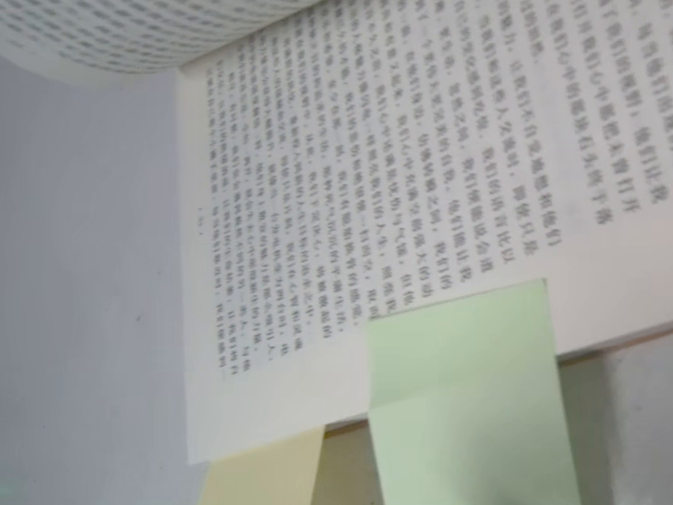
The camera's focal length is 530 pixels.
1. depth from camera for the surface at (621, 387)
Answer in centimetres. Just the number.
9.6
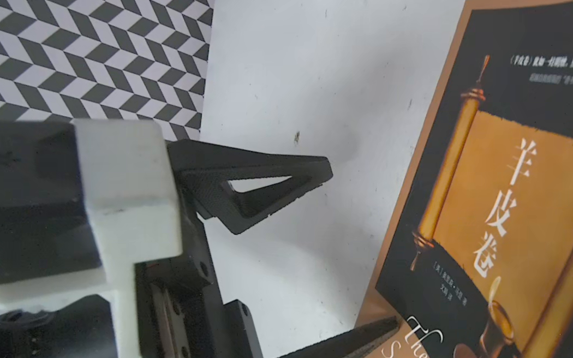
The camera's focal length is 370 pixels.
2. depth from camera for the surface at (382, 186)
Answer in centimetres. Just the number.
21.4
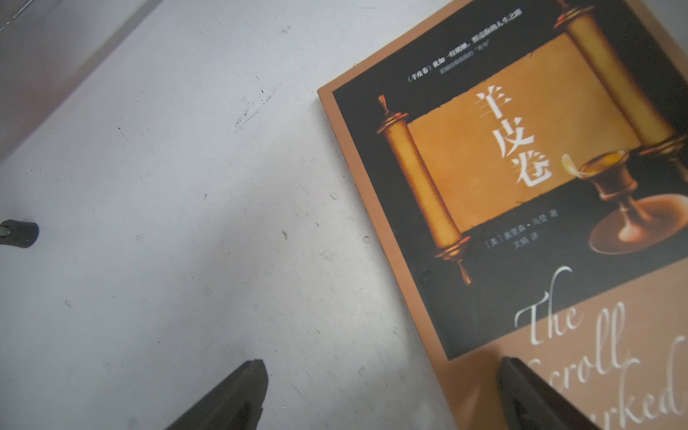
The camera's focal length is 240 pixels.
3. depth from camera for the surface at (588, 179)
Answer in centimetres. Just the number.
9.9
